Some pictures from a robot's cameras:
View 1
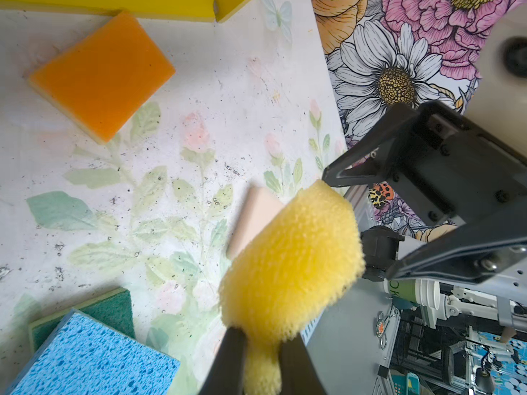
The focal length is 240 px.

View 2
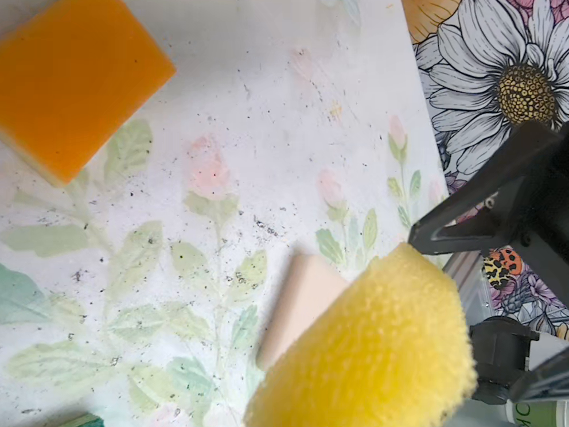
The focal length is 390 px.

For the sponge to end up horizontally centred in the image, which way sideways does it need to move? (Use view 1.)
right
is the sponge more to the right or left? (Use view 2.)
left
